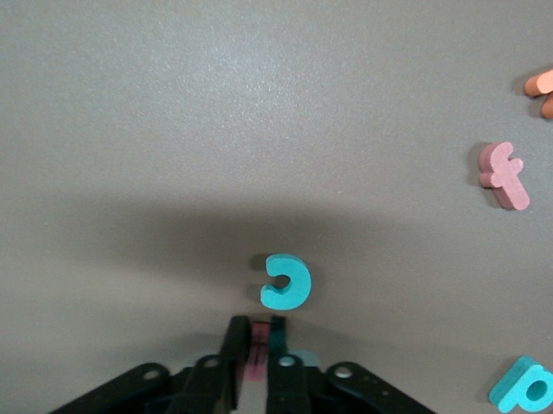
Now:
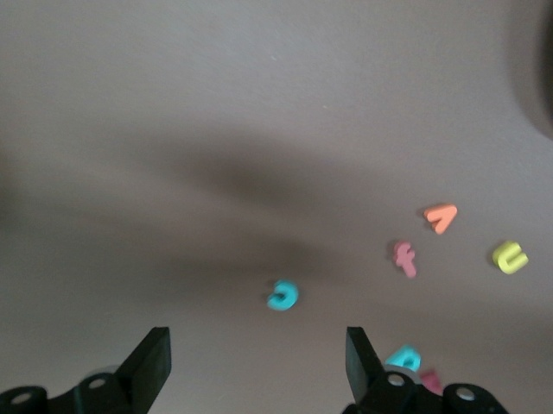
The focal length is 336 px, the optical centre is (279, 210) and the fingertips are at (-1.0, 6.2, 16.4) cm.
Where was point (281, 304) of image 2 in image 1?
[284, 298]
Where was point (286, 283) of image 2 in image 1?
[284, 259]
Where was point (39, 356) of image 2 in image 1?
out of view
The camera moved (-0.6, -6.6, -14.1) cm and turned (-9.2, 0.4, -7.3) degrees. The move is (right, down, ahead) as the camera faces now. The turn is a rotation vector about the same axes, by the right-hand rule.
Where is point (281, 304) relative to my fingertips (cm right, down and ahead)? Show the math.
Match in image 1: (284, 298)
Lens distortion: small
Without the rotation = (284, 298) rotated by (9.2, -0.4, 7.3) degrees = (274, 242)
Disparity in y = 242 - 304 = -62 px
Pixels from centre = 242 - 210 = 32 px
Depth = (focal length × move down - pixels from centre × move ahead) / disparity = (336 × (-6.6) - 32 × (-14.1)) / (-62) = (-2217.6 - (-451.2)) / (-62) = -1766.4 / (-62) = 28.5 cm
Right of the camera = (x - centre x) × depth / focal length = (281 - 279) × 28.5 / 336 = 0.2 cm
Down from the camera = (y - centre y) × depth / focal length = (304 - 210) × 28.5 / 336 = 8.0 cm
Offset = (right, down, depth) - fingertips = (0.2, 8.0, 28.5) - (-1.0, 6.2, 16.4) = (1.2, 1.8, 12.1) cm
Would closing now pinch that exact spot? no
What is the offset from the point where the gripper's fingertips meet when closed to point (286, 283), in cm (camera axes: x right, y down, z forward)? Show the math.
Match in image 1: (284, 259)
Lens distortion: small
Without the rotation = (284, 259) rotated by (9.2, -0.4, 7.3) degrees = (279, 205)
Disparity in y = 205 - 283 = -78 px
Pixels from centre = 205 - 210 = -5 px
Depth = (focal length × move down - pixels from centre × move ahead) / disparity = (336 × (-6.6) - (-5) × (-14.1)) / (-78) = (-2217.6 - 70.5) / (-78) = -2288.1 / (-78) = 29.3 cm
Right of the camera = (x - centre x) × depth / focal length = (286 - 279) × 29.3 / 336 = 0.6 cm
Down from the camera = (y - centre y) × depth / focal length = (283 - 210) × 29.3 / 336 = 6.4 cm
Offset = (right, down, depth) - fingertips = (0.6, 6.4, 29.3) - (-1.0, 6.2, 16.4) = (1.6, 0.2, 12.9) cm
Would closing now pinch that exact spot? no
